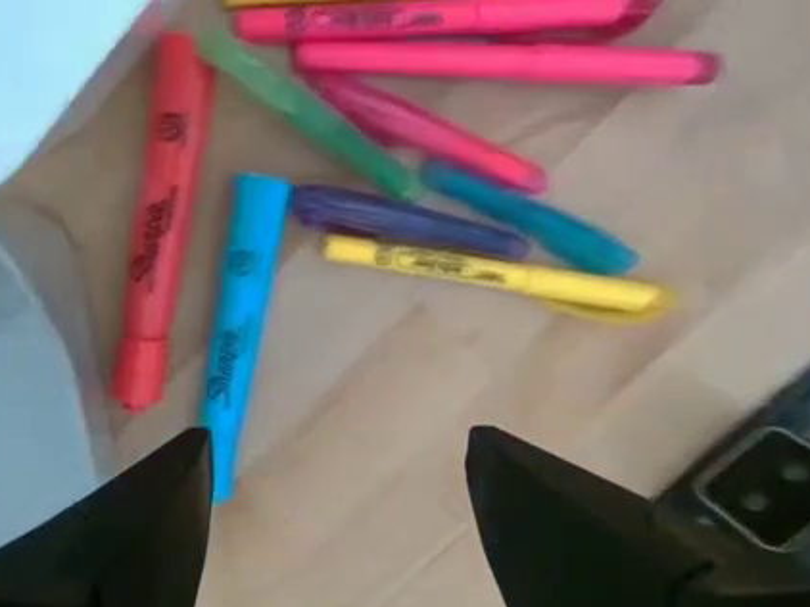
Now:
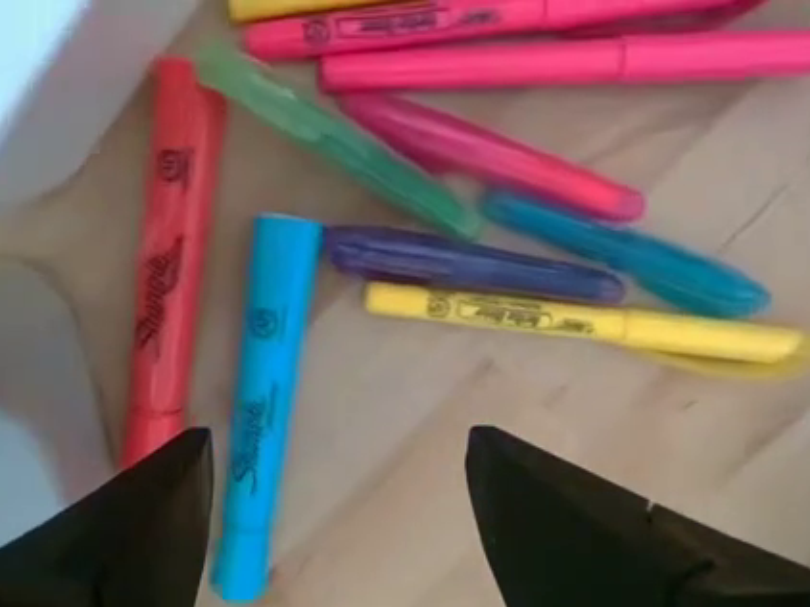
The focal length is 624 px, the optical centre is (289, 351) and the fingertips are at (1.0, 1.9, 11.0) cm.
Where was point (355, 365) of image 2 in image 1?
[313, 303]
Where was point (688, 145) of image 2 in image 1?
[582, 134]
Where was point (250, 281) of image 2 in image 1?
[230, 227]
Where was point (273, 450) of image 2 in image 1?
[244, 373]
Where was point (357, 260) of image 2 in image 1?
[322, 215]
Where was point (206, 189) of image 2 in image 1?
[197, 148]
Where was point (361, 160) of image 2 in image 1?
[329, 132]
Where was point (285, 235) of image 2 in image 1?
[261, 191]
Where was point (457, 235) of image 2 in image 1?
[402, 198]
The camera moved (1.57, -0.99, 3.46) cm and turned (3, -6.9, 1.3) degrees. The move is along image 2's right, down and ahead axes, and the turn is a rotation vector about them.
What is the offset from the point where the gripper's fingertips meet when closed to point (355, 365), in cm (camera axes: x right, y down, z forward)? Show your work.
Same point in image 1: (313, 303)
Lens distortion: small
Corrected for the turn = (313, 303) rotated by (-3, 6.9, -1.3) degrees = (388, 334)
Disparity in x = 388 - 355 = 33 px
Pixels from centre = 388 - 289 = 99 px
Depth = (focal length · move right - pixels from centre · move ahead) / disparity = (624 · 1.57 - 99 · 3.46) / 33 = (979.68 - 342.54) / 33 = 637.14 / 33 = 19.3 cm
Right of the camera = (x - centre x) · depth / focal length = (355 - 289) · 19.3 / 624 = 2.0 cm
Down from the camera = (y - centre y) · depth / focal length = (365 - 351) · 19.3 / 624 = 0.4 cm
From the fingertips = (right, down, depth) - fingertips = (2.0, 0.4, 19.3) - (1.0, 1.9, 11.0) = (1.0, -1.5, 8.3) cm
Between the fingers? no
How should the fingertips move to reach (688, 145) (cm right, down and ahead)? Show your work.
Same point in image 1: (582, 134)
Lens distortion: small
Corrected for the turn = (582, 134) rotated by (-3, 6.9, -1.3) degrees = (668, 149)
Disparity in x = 668 - 688 = -20 px
Pixels from centre = 668 - 289 = 379 px
Depth = (focal length · move right - pixels from centre · move ahead) / disparity = (624 · 1.57 - 379 · 3.46) / (-20) = (979.68 - 1311.34) / (-20) = -331.66 / (-20) = 16.6 cm
Right of the camera ≈ 10.8 cm
Down from the camera ≈ -5.5 cm
From the fingertips = (right, down, depth) - fingertips = (10.8, -5.5, 16.6) - (1.0, 1.9, 11.0) = (9.8, -7.4, 5.6) cm
Between the fingers? no
